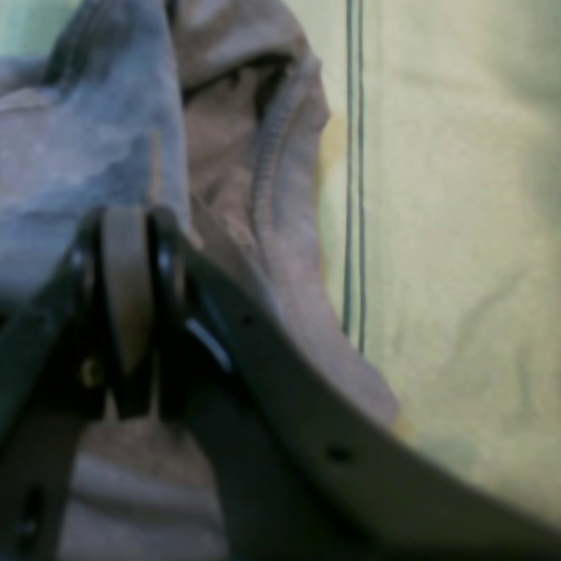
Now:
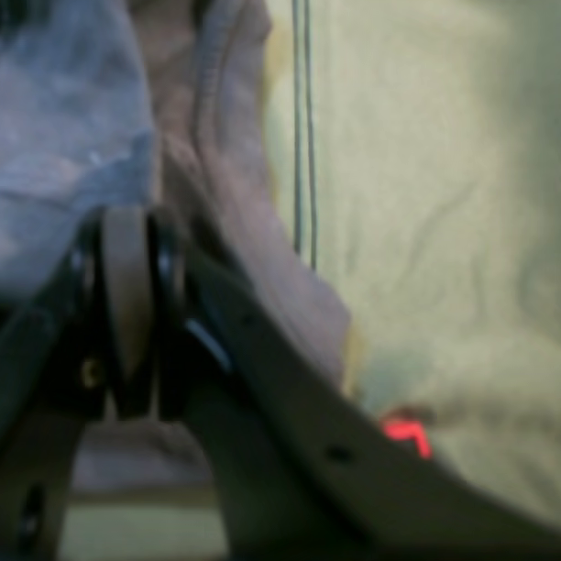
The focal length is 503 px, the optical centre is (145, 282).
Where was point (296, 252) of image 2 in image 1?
[345, 334]
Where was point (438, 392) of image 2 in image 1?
[484, 484]
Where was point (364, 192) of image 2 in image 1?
[412, 278]
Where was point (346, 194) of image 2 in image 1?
[395, 280]
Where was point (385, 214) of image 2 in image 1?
[432, 301]
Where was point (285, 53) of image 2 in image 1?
[339, 141]
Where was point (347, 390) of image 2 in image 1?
hidden
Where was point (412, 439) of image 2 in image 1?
hidden
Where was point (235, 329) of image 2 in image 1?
on the gripper
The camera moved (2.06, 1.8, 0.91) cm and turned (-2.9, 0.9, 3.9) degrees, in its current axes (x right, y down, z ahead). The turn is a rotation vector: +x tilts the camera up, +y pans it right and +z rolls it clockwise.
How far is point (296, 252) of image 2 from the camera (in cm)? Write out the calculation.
In image 1: (345, 334)
Lens distortion: small
With the camera's turn undone = (345, 334) rotated by (2.9, -0.9, -3.9) degrees = (337, 295)
Parallax in y = 295 − 252 = 43 px
Pixels from centre = 295 − 282 = 13 px
Depth = (focal length × move down − pixels from centre × move ahead) ÷ parallax = (503 × 1.8 − 13 × 0.91) ÷ 43 = (905.4 − 11.83) ÷ 43 = 893.57 ÷ 43 = 20.8 cm
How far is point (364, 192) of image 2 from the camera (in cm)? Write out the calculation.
In image 1: (412, 278)
Lens distortion: small
With the camera's turn undone = (412, 278) rotated by (2.9, -0.9, -3.9) degrees = (401, 235)
Parallax in y = 235 − 192 = 43 px
Pixels from centre = 235 − 282 = -47 px
Depth = (focal length × move down − pixels from centre × move ahead) ÷ parallax = (503 × 1.8 − (-47) × 0.91) ÷ 43 = (905.4 − (-42.77)) ÷ 43 = 948.17 ÷ 43 = 22.1 cm
